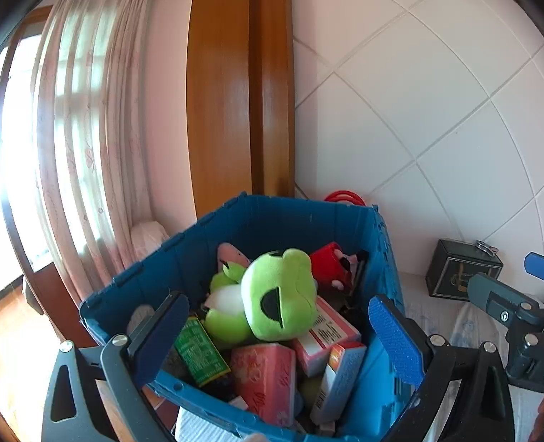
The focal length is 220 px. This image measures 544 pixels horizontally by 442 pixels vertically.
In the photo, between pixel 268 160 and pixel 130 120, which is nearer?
pixel 268 160

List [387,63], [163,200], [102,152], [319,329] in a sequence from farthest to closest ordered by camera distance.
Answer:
[163,200] → [102,152] → [387,63] → [319,329]

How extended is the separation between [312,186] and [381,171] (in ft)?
0.843

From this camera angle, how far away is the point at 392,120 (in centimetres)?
58.3

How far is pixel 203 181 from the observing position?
828 millimetres

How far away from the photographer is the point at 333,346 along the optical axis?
0.566 ft

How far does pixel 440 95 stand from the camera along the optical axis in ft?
1.531

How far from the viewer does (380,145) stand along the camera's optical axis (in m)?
0.633

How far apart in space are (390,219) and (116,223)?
1321mm

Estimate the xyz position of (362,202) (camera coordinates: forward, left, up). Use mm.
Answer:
(682, -297, 64)

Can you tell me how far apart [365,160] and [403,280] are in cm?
46.0

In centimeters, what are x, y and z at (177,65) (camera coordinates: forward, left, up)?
(89.7, 51.1, 84.6)

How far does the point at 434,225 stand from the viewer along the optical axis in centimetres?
62.6

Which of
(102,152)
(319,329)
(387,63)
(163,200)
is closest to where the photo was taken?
(319,329)

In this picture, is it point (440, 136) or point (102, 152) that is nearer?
point (440, 136)

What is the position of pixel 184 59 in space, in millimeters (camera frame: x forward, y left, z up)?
(866, 460, 857)

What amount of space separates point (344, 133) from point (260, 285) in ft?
2.146

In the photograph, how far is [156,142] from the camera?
3.778 ft

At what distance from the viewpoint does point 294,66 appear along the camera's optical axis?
0.650 m

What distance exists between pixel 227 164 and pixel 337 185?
394 millimetres

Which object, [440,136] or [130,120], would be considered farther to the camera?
[130,120]

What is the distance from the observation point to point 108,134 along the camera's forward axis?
884 mm

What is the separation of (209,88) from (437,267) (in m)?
1.011
